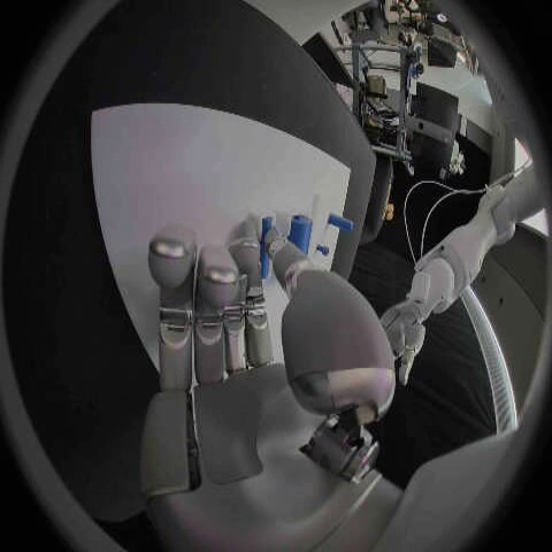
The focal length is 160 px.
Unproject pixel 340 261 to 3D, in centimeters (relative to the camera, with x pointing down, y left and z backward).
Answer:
(-3.5, -22.1, -46.4)

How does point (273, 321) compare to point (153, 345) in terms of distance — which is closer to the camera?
point (153, 345)

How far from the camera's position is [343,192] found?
28.7 cm

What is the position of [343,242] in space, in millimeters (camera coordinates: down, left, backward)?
(-76, -204, -410)

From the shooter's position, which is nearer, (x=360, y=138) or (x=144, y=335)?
(x=144, y=335)

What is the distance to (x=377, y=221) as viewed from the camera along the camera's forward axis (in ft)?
3.801

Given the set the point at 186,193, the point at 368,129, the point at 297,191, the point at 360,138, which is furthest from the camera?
the point at 368,129

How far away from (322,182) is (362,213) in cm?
42.6

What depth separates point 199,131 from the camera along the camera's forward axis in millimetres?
77

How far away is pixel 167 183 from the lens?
0.248 ft

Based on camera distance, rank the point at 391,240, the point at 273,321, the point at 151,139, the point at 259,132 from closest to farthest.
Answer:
the point at 151,139 < the point at 259,132 < the point at 273,321 < the point at 391,240

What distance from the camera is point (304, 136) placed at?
5.99 inches

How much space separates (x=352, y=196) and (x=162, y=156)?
1.339 feet

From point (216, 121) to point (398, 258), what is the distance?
9.759 feet

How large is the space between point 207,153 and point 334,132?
0.214 meters

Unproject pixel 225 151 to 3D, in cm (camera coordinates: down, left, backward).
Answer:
(-7.3, 3.4, -9.6)

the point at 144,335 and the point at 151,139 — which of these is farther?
the point at 144,335

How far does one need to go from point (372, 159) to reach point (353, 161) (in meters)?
0.257

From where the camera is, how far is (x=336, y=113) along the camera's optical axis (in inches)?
7.18

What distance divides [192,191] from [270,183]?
0.075m

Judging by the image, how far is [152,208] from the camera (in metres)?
0.074

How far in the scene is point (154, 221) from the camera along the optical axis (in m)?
0.077

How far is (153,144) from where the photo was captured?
6.1 cm
